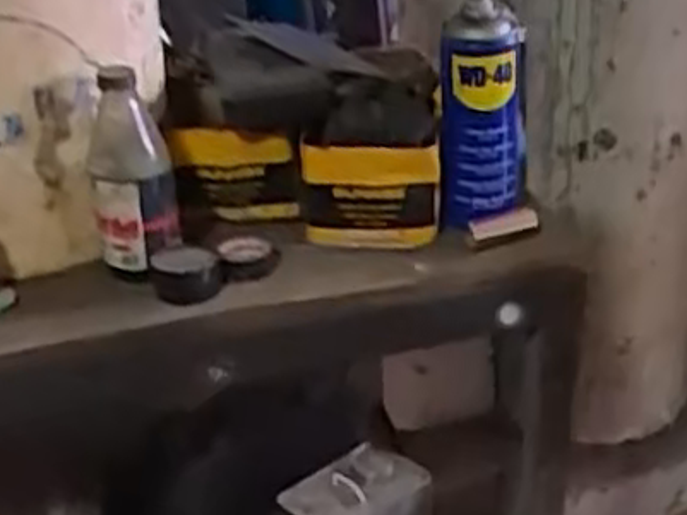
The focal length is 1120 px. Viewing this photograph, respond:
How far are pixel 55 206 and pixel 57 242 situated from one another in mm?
30

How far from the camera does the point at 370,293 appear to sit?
0.917 m

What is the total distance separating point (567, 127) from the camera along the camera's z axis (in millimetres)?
1852

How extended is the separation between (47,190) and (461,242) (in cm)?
33.6

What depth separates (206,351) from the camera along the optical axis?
2.982 feet

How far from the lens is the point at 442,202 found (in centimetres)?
96.2

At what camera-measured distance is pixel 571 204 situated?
1981 millimetres

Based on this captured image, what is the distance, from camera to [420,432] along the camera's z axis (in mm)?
2198

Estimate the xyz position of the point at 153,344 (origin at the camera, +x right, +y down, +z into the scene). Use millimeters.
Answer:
(-149, 70, 914)

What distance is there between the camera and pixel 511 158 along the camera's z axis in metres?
0.944

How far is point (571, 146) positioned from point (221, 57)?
858 mm

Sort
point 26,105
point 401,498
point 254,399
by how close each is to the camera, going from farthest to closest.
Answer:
point 254,399
point 401,498
point 26,105

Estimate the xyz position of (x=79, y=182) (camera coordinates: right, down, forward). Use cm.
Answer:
(-20.2, -5.8, 90.6)

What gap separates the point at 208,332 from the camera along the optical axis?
904mm

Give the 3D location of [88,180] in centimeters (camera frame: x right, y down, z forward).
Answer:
(-19.5, -5.9, 90.4)

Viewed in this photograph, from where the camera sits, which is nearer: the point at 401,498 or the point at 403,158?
the point at 403,158

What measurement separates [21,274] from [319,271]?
0.238m

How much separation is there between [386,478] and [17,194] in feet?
1.964

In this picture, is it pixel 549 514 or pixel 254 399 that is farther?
pixel 254 399

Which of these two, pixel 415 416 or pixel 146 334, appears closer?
pixel 146 334

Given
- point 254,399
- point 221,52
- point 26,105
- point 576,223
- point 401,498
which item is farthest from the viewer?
point 576,223

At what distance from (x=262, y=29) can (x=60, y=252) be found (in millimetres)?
322

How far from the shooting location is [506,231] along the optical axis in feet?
3.149
